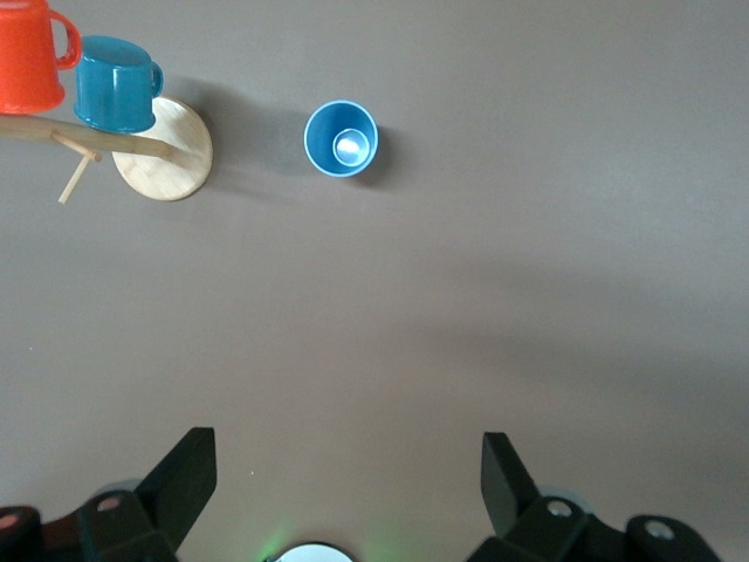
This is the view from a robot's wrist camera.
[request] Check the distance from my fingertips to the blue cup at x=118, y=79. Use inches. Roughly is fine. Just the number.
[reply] 17
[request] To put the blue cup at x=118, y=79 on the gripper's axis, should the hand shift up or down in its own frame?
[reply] up
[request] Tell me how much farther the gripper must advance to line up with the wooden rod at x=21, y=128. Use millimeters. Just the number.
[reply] 208
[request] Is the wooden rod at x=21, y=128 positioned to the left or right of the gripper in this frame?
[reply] left
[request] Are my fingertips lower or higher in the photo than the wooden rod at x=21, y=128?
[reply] lower
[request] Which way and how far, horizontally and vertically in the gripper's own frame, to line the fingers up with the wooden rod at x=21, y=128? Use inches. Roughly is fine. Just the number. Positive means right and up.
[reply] -11, 7
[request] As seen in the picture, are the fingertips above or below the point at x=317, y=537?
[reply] above
